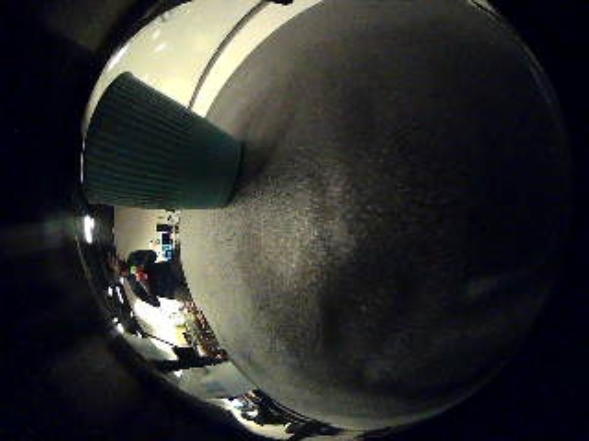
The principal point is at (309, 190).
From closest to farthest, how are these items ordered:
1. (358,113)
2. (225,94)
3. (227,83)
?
(358,113) < (225,94) < (227,83)

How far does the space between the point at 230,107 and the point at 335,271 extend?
260 millimetres

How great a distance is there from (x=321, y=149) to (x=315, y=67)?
0.240 feet

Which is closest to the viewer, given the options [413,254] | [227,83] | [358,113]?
[413,254]

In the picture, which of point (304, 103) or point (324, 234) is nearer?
point (324, 234)

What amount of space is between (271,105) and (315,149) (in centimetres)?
7.0

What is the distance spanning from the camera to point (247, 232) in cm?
7.5

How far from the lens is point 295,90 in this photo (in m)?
0.083

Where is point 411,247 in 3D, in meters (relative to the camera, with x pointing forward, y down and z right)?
(0.034, 0.017, 0.025)

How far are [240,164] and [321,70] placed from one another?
3.49 inches

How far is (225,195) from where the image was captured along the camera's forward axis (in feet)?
0.281

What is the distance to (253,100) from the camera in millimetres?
124

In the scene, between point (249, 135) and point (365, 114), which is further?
point (249, 135)

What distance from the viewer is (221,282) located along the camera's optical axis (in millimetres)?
87

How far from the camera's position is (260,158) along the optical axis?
84 mm

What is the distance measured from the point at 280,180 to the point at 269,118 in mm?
55

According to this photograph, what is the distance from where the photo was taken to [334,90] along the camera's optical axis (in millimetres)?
64

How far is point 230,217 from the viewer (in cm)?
9.1

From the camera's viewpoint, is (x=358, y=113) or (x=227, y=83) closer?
(x=358, y=113)

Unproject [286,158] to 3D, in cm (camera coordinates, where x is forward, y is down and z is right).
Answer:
(7.0, -1.5, -2.0)

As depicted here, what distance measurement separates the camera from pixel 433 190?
0.111ft

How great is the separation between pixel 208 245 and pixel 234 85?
35.8 cm

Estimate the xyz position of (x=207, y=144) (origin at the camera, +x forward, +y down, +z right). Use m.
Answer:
(0.069, -0.027, -0.074)
